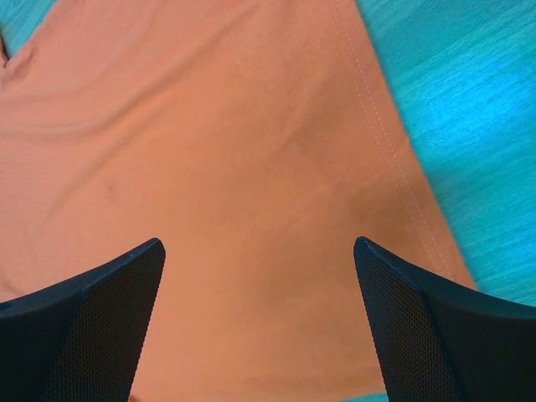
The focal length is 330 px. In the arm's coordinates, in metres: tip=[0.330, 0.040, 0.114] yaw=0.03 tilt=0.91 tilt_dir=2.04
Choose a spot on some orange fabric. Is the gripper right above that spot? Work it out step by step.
Orange fabric: at (231, 130)
Going straight down, the gripper lands at: (327, 220)
Gap right in the image ≈ -0.079 m
Gap up in the image ≈ 0.069 m
Image right, in the arm's axes = (cos(yaw), sin(yaw)) = (cos(0.03), sin(0.03)) = (1.000, 0.030)
Image up, in the arm's axes = (-sin(yaw), cos(yaw)) = (-0.030, 1.000)
Move = gap right × image right + gap up × image up = -0.079 × (1.000, 0.030) + 0.069 × (-0.030, 1.000) = (-0.081, 0.067) m
New position = tip + move = (0.330, 0.040) + (-0.081, 0.067) = (0.249, 0.107) m
Length of the move = √((-0.081)² + 0.067²) = 0.105 m
Lined up (within 0.02 m)? 0.105 ≥ 0.02, so no
